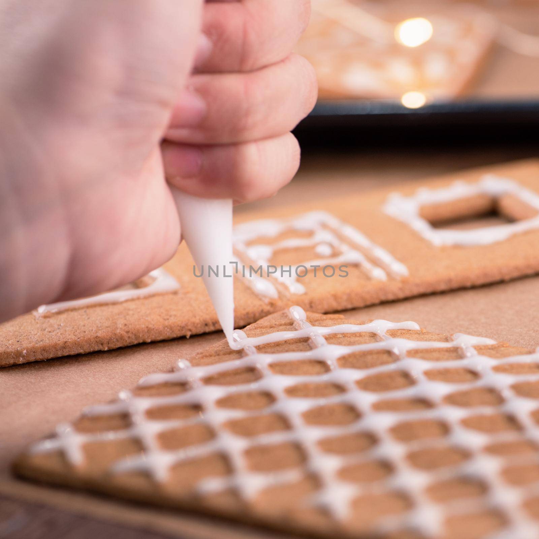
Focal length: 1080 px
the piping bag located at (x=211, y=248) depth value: 36.4 centimeters
